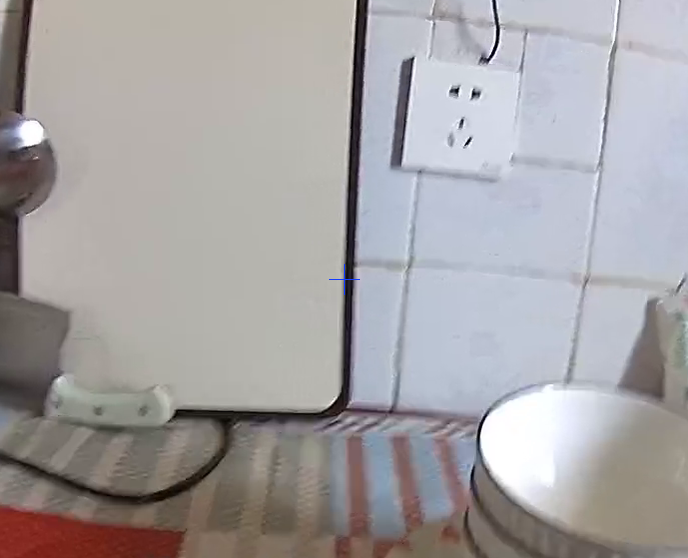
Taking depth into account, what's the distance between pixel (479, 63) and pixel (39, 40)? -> 35.4 cm
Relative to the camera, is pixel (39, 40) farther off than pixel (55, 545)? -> Yep
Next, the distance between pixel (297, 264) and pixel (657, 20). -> 36.4 cm
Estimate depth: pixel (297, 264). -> 57.0 cm
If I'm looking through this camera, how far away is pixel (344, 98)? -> 55.7 cm
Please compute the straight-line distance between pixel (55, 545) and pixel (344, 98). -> 37.2 cm
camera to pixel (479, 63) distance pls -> 57.8 cm
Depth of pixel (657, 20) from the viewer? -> 56.9 cm
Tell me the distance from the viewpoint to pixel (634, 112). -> 58.6 cm
